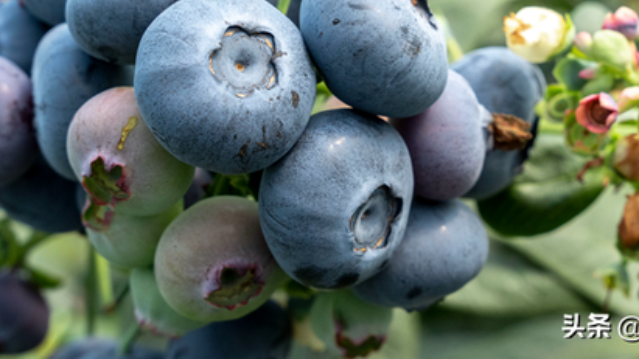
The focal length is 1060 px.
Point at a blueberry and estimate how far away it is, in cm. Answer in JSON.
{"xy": [224, 81], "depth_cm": 9.7}
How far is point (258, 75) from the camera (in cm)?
9.7
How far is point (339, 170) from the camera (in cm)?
9.9
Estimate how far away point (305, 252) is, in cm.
10.0
